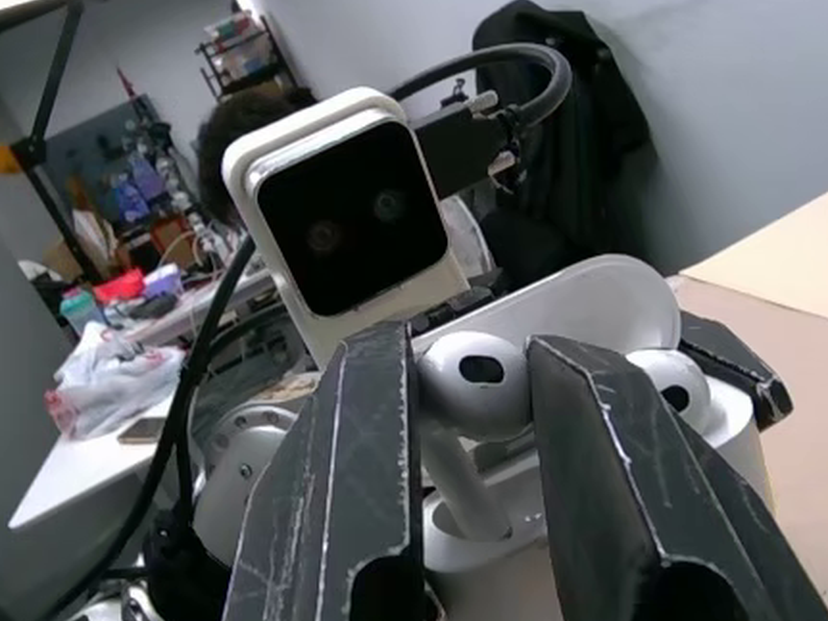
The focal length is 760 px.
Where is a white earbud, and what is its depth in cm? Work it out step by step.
Position in the image: (475, 373)
Endpoints: (468, 330), (479, 439)
Size in pixels = √((479 − 468)² + (439 − 330)²) = 110 px
True size ≈ 1.5 cm
Distance from the camera = focal length × true size ÷ size in pixels = 760 × 1.5 ÷ 110 = 10.4 cm
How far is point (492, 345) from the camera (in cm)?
10.3
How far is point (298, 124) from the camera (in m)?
0.187
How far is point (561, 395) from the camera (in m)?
0.085
